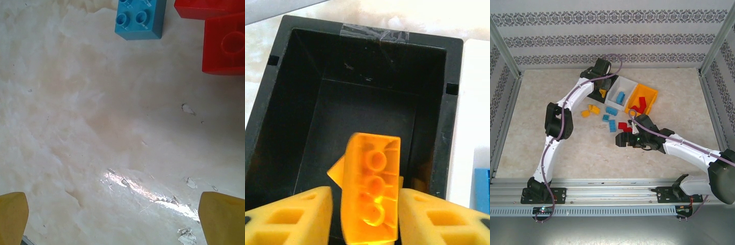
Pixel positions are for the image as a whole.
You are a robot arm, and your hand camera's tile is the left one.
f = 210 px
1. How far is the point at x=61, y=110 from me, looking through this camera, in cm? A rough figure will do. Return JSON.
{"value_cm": 22}
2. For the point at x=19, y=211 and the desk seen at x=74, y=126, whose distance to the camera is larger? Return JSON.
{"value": "desk seen at x=74, y=126"}
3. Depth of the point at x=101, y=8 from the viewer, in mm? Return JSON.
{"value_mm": 191}
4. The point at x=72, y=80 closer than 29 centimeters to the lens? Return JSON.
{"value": true}
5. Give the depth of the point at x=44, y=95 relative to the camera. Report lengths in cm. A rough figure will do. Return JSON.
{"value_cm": 23}
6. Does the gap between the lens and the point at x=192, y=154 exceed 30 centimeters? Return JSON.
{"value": false}
